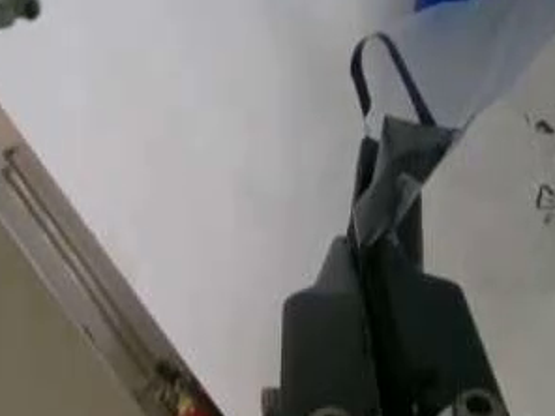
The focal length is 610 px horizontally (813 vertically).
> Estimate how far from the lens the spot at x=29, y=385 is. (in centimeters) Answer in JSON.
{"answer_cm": 214.9}
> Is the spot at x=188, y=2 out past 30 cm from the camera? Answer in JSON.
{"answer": true}
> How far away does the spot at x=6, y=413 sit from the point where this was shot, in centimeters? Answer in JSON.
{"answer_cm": 207.4}
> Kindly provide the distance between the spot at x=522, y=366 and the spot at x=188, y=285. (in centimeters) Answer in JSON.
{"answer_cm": 44.8}
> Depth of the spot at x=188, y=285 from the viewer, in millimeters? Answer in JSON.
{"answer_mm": 832}
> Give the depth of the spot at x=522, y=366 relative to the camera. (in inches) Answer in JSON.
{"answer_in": 21.7}
